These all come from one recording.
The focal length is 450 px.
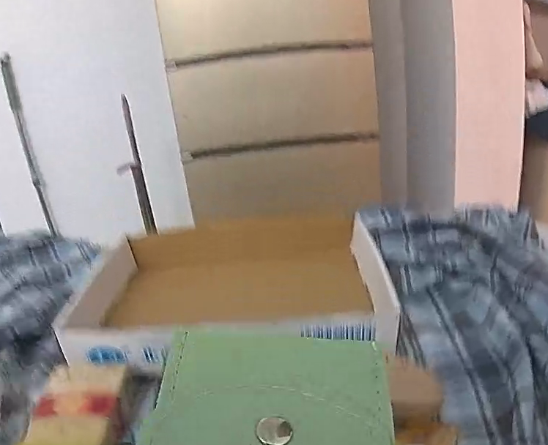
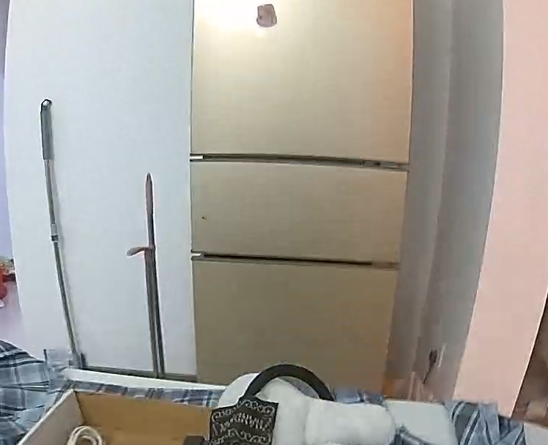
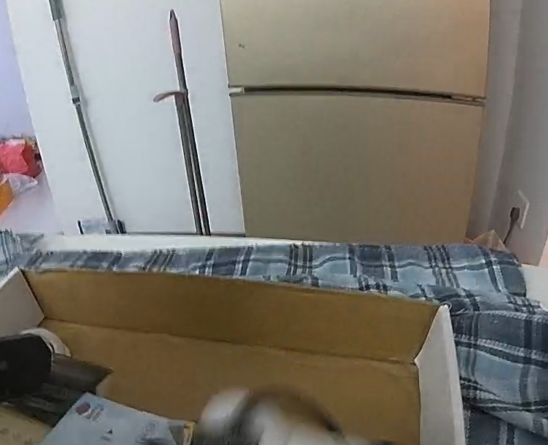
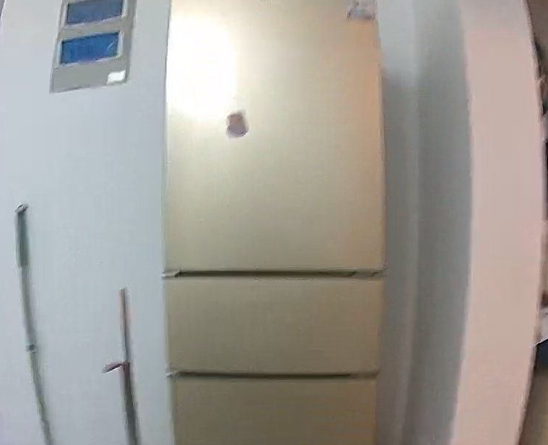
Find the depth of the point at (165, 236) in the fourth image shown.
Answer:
1.06 metres
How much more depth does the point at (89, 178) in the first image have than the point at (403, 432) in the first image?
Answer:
1.49 metres
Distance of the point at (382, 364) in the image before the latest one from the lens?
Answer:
0.21 metres
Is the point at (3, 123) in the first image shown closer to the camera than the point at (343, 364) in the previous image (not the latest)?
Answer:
No
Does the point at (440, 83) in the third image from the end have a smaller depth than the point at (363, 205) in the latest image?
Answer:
No
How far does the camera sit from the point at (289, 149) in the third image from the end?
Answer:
1.07 metres
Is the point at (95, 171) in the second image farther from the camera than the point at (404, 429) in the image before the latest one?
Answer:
Yes
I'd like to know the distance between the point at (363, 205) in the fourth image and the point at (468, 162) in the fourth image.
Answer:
0.37 metres
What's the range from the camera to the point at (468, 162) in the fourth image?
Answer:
1.17 metres
